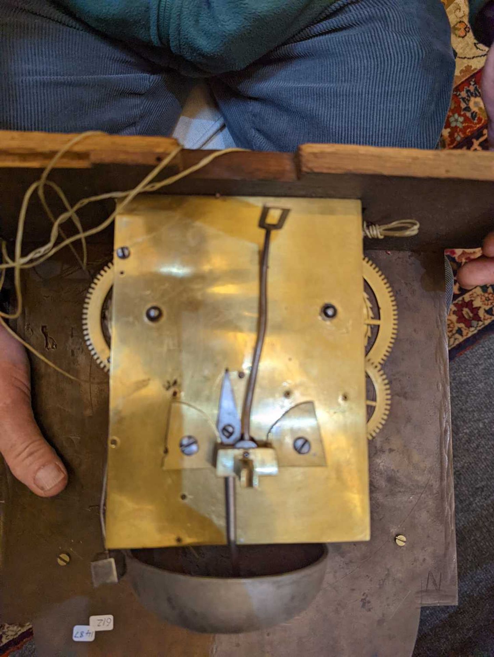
The metal sheet surface seen at (222,338): how wide? Give it in millimetres. Probably around 124mm.
